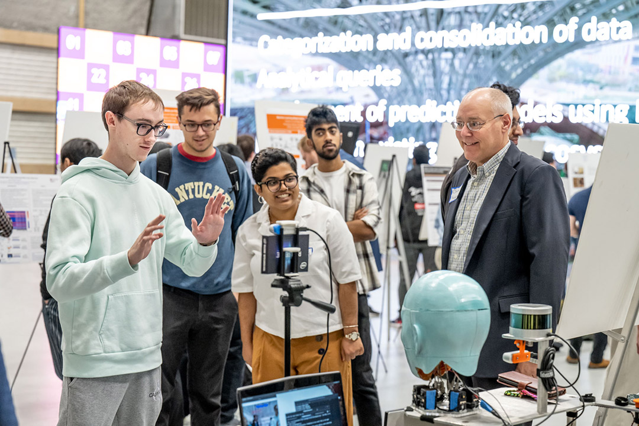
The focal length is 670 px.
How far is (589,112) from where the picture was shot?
8.93 m

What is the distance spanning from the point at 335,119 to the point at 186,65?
17.7 ft

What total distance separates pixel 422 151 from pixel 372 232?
2.95 meters

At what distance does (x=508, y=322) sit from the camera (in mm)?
2270

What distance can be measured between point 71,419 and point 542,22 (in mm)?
8606

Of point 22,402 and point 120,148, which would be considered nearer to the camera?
point 120,148

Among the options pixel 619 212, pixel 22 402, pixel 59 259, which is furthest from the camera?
pixel 22 402

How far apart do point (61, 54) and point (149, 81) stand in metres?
1.04

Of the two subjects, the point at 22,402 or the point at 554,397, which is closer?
the point at 554,397

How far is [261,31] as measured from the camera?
10.6 meters

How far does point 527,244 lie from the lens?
90.1 inches

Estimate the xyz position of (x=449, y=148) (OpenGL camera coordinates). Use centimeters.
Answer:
(107, 53, -549)

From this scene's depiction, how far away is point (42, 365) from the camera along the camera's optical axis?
198 inches

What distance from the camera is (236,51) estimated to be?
35.0 ft

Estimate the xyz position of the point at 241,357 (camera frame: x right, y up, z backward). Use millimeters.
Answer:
(-452, -831, -3854)

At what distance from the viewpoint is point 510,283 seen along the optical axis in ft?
7.59

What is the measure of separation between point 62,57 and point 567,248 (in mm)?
6868

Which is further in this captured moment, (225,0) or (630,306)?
(225,0)

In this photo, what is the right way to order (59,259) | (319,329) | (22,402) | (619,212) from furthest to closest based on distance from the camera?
(22,402) > (319,329) > (619,212) > (59,259)

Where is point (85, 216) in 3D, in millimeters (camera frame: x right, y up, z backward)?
(-647, -9, -1847)

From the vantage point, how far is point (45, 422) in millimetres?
3818

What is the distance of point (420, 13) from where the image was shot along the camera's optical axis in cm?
977

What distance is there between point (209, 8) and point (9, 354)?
22.2 ft
